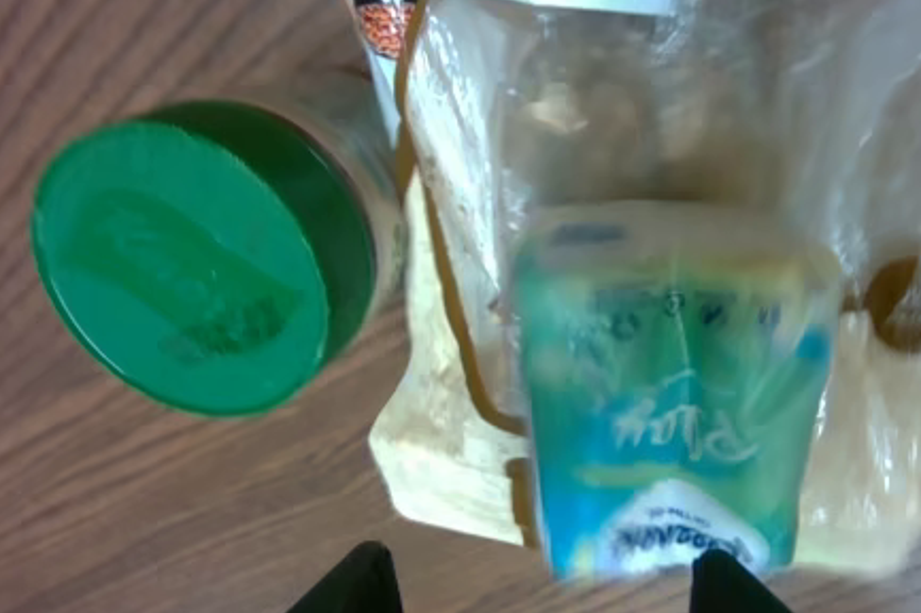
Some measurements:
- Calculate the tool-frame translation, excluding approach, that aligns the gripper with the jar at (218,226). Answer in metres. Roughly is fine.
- It's 0.07 metres left and 0.03 metres up in the gripper's frame.
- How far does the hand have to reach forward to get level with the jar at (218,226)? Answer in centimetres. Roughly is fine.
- I'd say 6 centimetres.
